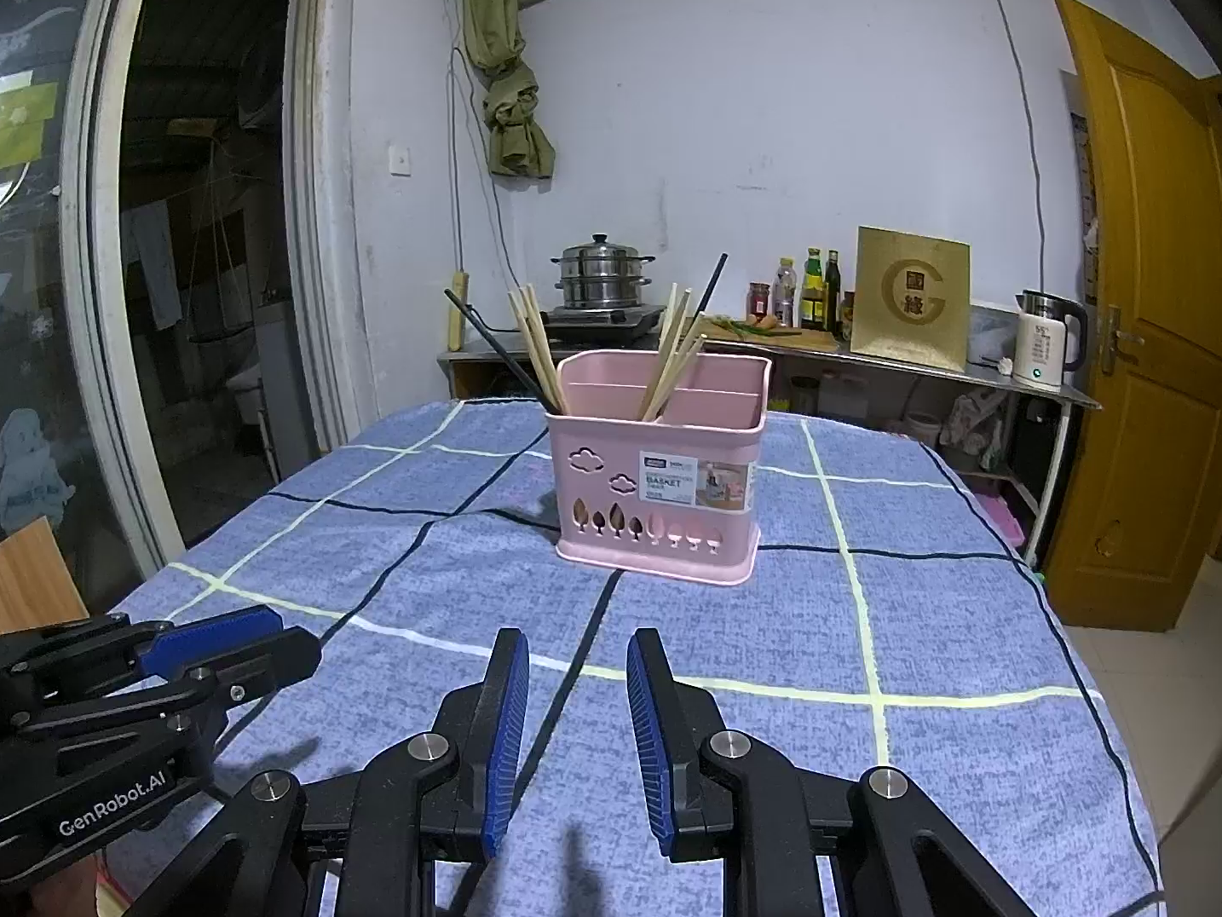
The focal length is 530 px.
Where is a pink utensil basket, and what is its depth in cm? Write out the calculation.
Location: (650, 498)
Opposite edges: (552, 458), (753, 471)
Apparent size = √((753 - 552)² + (471 - 458)²) = 201 px
Physical size ≈ 13.7 cm
Distance from the camera = focal length · physical size / apparent size = 530 · 13.7 / 201 = 36.1 cm
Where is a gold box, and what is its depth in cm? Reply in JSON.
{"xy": [910, 278], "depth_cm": 92.2}
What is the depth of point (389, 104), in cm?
102.9
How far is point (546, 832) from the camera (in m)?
0.194
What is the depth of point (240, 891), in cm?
4.4
